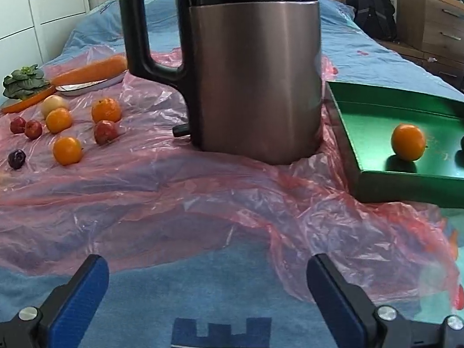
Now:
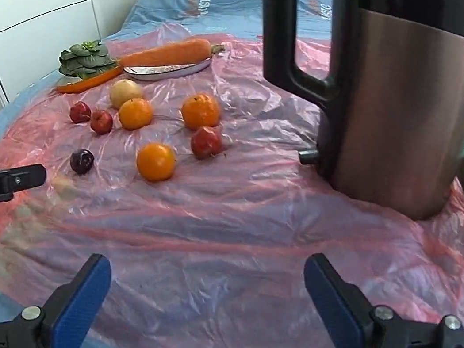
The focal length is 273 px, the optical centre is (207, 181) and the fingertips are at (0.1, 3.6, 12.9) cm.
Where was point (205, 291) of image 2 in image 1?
[86, 225]
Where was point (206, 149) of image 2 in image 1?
[104, 136]
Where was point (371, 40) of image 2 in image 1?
[202, 28]
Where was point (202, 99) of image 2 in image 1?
[105, 101]
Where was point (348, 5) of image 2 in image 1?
[182, 6]
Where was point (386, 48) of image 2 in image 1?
[215, 30]
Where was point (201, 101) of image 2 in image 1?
[104, 102]
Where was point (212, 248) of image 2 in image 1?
[96, 198]
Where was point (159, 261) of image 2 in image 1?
[59, 211]
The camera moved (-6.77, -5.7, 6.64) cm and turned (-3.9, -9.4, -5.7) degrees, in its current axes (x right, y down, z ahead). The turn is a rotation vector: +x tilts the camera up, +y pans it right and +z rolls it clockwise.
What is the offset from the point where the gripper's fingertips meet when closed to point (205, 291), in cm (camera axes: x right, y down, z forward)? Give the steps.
Same point in image 1: (86, 225)
Lens distortion: significant, but it mostly cancels in the depth
Without the rotation = (86, 225) rotated by (3.9, 9.4, 5.7) degrees = (134, 195)
Disparity in y = 195 - 291 = -96 px
Pixels from centre = 195 - 181 = 14 px
Depth = (focal length · move down - pixels from centre · move ahead) / disparity = (273 · (-5.7) - 14 · 6.64) / (-96) = (-1556.1 - 92.96) / (-96) = -1649.06 / (-96) = 17.2 cm
Right of the camera ≈ -0.1 cm
Down from the camera ≈ 7.4 cm
Offset = (right, down, depth) - fingertips = (-0.1, 7.4, 17.2) - (0.1, 3.6, 12.9) = (-0.2, 3.8, 4.3) cm
Would the fingertips close on that exact spot? no
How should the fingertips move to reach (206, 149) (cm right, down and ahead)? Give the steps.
Same point in image 1: (104, 136)
Lens distortion: too large to triangulate
Estimated depth ≈ 27.0 cm
Right of the camera = (x - centre x) · depth / focal length = (206 - 207) · 27.0 / 273 = -0.1 cm
Down from the camera = (y - centre y) · depth / focal length = (149 - 181) · 27.0 / 273 = -3.2 cm
Offset = (right, down, depth) - fingertips = (-0.1, -3.2, 27.0) - (0.1, 3.6, 12.9) = (-0.2, -6.8, 14.1) cm
Would the fingertips close on that exact spot? no
